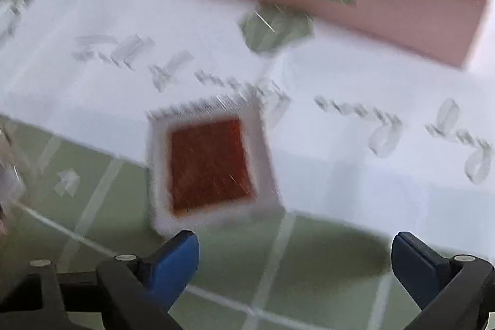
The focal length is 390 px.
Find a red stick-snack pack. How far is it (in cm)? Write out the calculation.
Position in the image: (210, 158)
Endpoints: (152, 174), (268, 151)
Size in the image = sqrt((268 - 152)**2 + (174 - 151)**2) = 118 px
Physical size ~ 6.0 cm
Distance from the camera = focal length * physical size / size in the image = 390 * 6.0 / 118 = 19.8 cm
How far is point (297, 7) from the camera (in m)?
0.248
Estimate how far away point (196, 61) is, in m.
0.229
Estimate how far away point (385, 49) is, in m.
0.231
